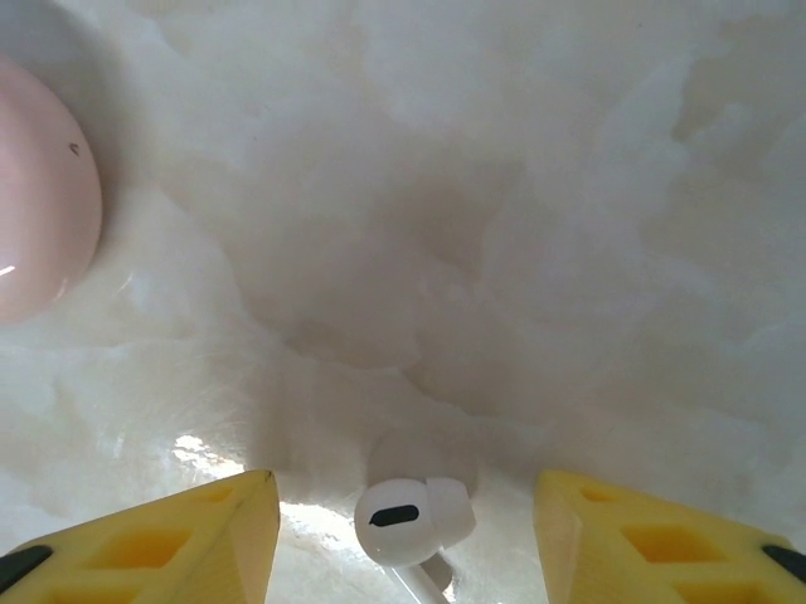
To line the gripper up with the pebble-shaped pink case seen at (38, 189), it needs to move 2.3 inches to the left.
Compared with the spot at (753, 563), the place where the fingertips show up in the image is higher.
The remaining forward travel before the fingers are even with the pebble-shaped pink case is 0.4 inches.
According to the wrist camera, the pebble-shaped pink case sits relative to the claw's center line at 2.2 inches up.
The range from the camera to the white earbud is 3.4 inches.
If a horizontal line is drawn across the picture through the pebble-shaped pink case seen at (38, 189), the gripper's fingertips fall below it.
